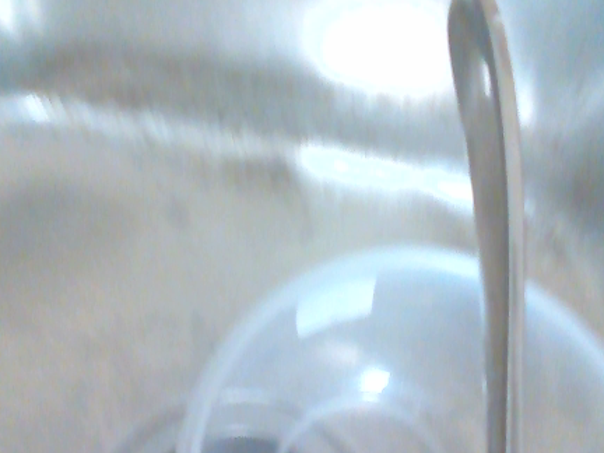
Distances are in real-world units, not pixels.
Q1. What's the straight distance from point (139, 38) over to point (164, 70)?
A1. 16 mm

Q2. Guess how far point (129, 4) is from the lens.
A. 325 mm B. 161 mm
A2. A.

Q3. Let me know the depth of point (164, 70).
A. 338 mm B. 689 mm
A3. A.

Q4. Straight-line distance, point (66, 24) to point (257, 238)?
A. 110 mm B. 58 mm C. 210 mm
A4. A.

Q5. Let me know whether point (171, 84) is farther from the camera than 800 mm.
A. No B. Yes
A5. A.

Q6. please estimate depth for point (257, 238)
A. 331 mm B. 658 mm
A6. A.

